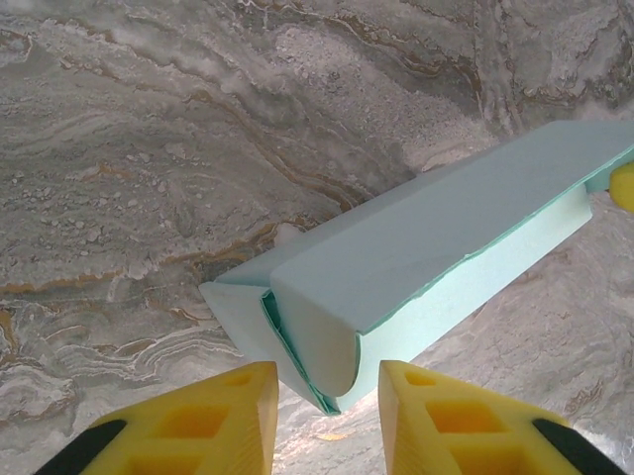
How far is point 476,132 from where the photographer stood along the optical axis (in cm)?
29.4

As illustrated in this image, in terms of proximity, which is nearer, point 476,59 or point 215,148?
point 215,148

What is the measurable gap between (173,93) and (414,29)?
0.595ft

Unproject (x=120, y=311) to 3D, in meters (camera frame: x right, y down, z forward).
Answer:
(-0.094, 0.034, 0.180)

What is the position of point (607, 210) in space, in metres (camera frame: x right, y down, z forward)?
(0.261, -0.025, 0.351)

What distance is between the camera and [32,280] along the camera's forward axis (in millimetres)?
167

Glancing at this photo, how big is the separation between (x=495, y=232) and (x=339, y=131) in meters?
0.159

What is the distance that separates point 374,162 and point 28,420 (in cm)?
22.0

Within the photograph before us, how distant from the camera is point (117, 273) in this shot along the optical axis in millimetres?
182

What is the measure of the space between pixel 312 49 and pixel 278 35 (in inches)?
0.88

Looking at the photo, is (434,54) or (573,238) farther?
(573,238)

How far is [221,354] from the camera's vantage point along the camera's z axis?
19.7 centimetres

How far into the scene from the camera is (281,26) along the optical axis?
235 millimetres

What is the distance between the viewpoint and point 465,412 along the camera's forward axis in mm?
70

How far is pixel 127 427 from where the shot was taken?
62 millimetres

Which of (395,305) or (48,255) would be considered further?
(48,255)

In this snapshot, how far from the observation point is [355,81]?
9.94 inches

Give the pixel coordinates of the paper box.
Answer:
(426, 257)
